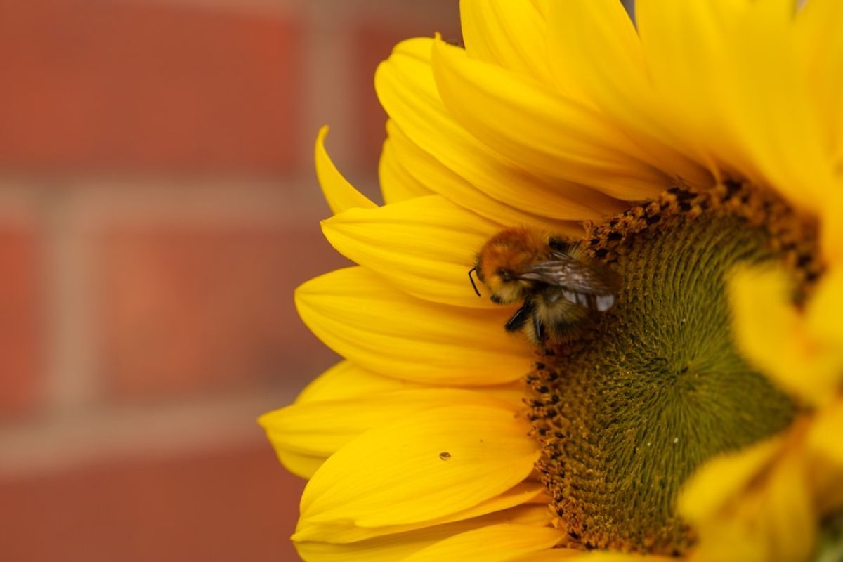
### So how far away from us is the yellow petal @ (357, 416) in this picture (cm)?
Approximately 16.1 cm.

